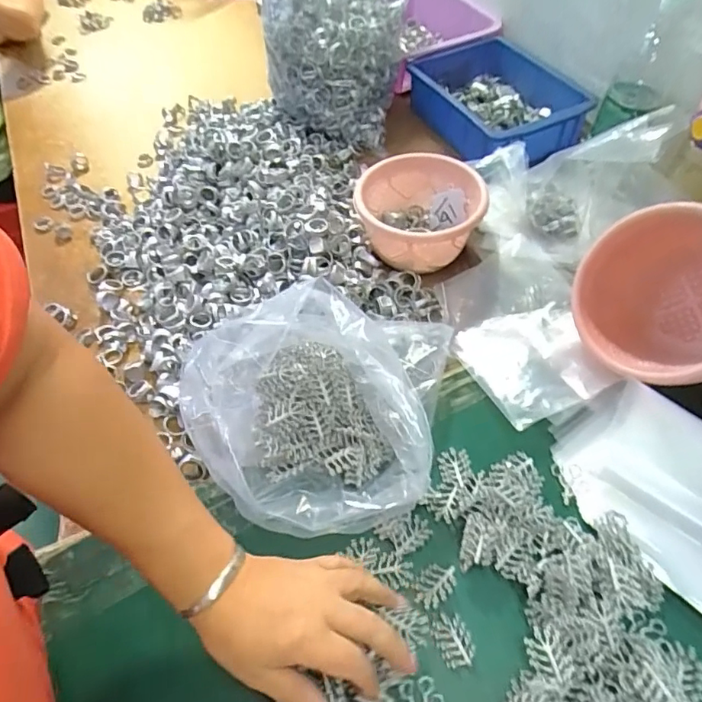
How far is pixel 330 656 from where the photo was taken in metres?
0.308

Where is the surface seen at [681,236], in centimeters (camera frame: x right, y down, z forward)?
(29.5, -10.2, 44.6)

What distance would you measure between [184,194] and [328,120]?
236 mm

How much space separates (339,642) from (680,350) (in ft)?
1.352

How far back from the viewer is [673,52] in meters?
0.547

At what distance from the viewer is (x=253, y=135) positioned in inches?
27.78

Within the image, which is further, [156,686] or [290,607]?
[156,686]

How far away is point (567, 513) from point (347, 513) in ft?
0.623

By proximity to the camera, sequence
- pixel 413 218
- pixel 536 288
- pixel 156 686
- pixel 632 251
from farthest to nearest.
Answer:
pixel 413 218
pixel 536 288
pixel 632 251
pixel 156 686

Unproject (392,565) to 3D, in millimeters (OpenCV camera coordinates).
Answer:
(33, 173, 403)

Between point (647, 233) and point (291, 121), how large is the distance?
54.0cm

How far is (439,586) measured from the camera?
39.5 centimetres

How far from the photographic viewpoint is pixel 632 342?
519mm

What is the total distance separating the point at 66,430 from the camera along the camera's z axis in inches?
11.28

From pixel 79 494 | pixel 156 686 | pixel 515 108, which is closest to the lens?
pixel 79 494

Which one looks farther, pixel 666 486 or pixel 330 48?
pixel 330 48

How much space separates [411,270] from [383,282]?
4.2cm

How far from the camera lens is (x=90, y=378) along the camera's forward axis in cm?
29.8

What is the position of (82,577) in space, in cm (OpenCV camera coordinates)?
(-22.2, 18.7, 40.9)

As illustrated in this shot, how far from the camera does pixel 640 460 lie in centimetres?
40.1

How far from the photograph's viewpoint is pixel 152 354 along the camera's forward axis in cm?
53.9

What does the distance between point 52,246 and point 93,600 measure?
19.40 inches

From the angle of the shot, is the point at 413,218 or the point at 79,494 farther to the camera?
the point at 413,218
